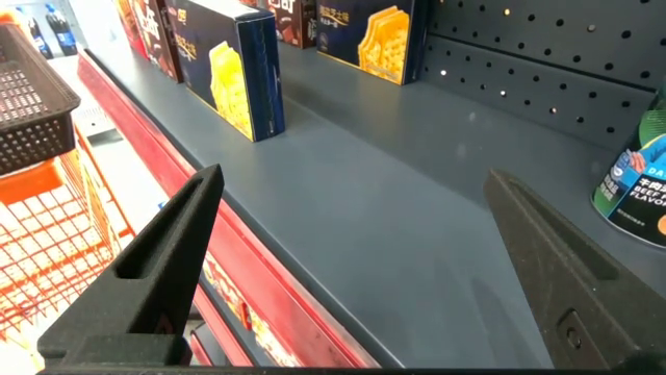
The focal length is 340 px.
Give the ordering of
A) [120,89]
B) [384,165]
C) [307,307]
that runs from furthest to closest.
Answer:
[120,89]
[384,165]
[307,307]

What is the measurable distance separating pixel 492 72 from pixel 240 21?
289 mm

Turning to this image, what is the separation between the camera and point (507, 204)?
109 mm

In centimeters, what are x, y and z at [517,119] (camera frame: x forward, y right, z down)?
(35.6, 19.3, -7.2)

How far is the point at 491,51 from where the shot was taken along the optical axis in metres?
0.385

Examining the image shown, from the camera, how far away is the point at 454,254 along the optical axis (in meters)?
0.221

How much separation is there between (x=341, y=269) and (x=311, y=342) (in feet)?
0.148

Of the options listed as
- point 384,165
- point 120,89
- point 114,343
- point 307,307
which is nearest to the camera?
point 114,343

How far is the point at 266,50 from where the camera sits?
0.273 m

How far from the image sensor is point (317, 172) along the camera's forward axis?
286 mm

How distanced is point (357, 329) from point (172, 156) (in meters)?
0.219

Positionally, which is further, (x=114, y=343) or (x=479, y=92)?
(x=479, y=92)

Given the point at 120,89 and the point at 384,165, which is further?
the point at 120,89

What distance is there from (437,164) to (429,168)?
1.0 centimetres

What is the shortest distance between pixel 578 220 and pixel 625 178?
0.042 m

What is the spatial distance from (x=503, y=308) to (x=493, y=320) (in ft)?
0.033

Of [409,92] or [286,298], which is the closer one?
[286,298]

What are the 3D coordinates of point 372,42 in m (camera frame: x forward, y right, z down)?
(0.427, 0.049, -0.183)

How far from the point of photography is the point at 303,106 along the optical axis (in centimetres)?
37.4

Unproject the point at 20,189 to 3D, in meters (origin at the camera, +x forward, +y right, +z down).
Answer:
(0.437, -0.406, 0.002)

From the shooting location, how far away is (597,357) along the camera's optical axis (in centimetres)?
7.4

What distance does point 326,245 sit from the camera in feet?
0.742

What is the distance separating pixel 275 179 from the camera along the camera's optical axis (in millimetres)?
278
